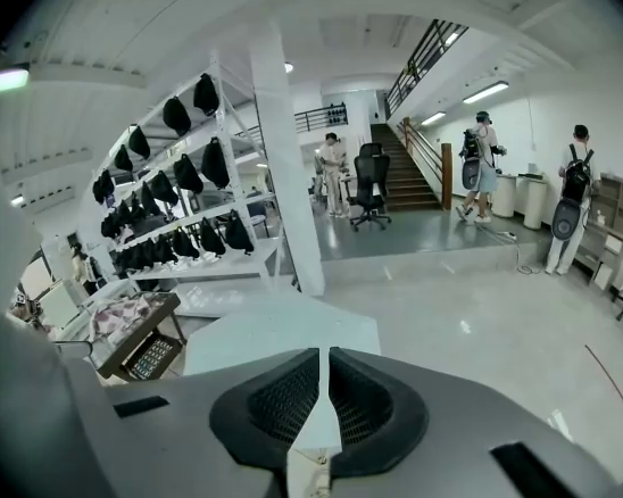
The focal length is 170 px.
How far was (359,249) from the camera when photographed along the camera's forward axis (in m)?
1.806

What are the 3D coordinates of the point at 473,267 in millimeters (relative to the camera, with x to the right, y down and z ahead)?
(1706, 166, 1367)

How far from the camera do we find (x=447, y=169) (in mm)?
2482

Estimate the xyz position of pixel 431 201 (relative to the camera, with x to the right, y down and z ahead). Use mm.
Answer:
(2378, -996, 2951)

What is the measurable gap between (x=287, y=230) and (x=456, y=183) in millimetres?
4815

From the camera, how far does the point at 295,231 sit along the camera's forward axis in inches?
57.75

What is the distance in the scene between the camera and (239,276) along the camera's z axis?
2.083 meters

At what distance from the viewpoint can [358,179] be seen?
82.71 inches

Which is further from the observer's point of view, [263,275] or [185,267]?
[185,267]

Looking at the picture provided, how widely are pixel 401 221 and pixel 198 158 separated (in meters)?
2.597

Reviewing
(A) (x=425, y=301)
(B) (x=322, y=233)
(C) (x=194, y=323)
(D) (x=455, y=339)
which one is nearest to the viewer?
(D) (x=455, y=339)

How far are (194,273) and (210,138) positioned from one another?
3.276 ft

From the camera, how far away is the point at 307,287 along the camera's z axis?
1660mm

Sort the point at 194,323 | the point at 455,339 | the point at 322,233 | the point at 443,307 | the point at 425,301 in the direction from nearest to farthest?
the point at 455,339 < the point at 443,307 < the point at 425,301 < the point at 194,323 < the point at 322,233

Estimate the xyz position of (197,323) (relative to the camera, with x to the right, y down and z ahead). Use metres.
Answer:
(-1.173, 0.726, 1.498)

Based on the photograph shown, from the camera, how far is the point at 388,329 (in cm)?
112.2

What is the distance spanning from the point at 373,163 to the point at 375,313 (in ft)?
5.703

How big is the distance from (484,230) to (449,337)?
5.645 ft

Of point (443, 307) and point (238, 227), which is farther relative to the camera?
point (443, 307)

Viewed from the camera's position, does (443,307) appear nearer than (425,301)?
Yes

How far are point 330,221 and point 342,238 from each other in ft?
3.361

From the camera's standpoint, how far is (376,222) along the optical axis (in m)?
2.345

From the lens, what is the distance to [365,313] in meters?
1.321
